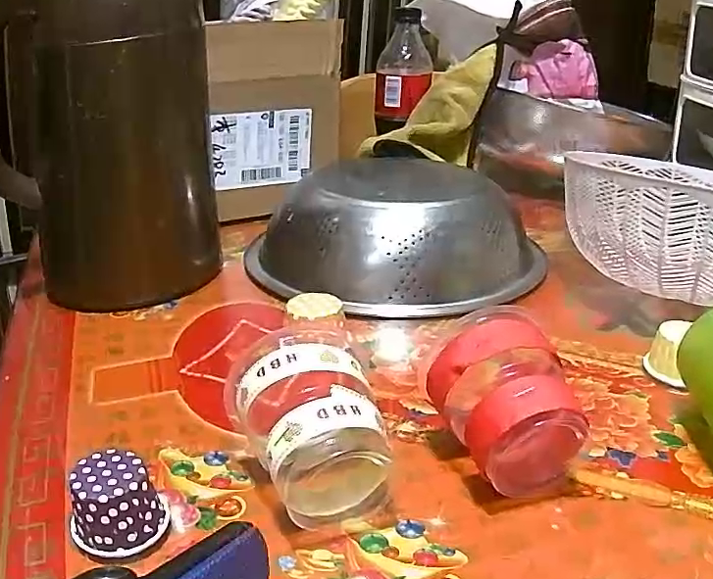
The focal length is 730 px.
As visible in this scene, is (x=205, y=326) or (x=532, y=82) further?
(x=532, y=82)

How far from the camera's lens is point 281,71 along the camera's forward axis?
2.257ft

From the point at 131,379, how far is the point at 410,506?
212 millimetres

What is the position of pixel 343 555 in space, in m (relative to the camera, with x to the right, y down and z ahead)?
(-0.008, 0.119, 0.313)

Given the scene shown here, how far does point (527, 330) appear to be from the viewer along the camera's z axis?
1.182 ft

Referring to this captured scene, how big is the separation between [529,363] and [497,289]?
22.8 centimetres

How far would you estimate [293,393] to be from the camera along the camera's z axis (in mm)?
322

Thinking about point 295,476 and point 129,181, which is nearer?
point 295,476

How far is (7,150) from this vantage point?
1.074m

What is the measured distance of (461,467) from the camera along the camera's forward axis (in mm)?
371

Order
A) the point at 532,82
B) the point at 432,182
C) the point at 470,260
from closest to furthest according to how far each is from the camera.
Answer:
the point at 470,260, the point at 432,182, the point at 532,82

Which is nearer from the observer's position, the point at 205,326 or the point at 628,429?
the point at 628,429

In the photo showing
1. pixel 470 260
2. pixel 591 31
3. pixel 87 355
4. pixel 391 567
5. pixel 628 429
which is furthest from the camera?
pixel 591 31

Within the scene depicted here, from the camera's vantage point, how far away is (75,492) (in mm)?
305

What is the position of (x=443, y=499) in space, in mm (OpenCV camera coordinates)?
(42, 104, 349)

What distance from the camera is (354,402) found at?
1.056ft

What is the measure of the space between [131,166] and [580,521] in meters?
0.398

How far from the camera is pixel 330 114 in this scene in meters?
0.722

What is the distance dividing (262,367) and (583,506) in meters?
0.171

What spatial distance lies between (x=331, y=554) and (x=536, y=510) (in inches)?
4.09

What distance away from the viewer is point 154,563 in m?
0.308

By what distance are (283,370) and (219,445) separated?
0.293 ft

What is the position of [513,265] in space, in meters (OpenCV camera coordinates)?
(0.127, -0.020, 0.585)
